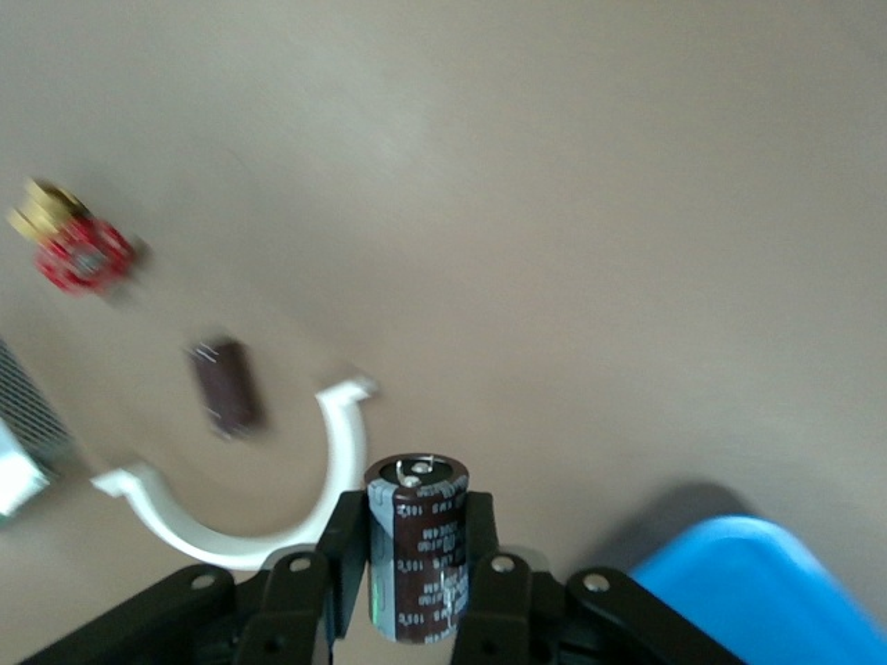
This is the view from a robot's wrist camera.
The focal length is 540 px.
**What does the small dark block at [225, 388] measure across? A rough figure will do. Write numbers in words.**
Three centimetres

**Which would the camera see as farther away: the small dark block at [225, 388] or the upright dark brown capacitor at [417, 554]?**
The small dark block

**Report the longest visible dimension of the small dark block at [225, 388]. A rough figure will do. Write numbers in words.**
Six centimetres

**For this image, determine the depth of the grey metal box at [21, 417]. A rough figure will do. Write numbers in words.**
Thirty-six centimetres

**How far does the white C-shaped clamp at [239, 550] lie from the point of view of this shot? A rough figure will do. Write numbers in words.**
Thirty-six centimetres

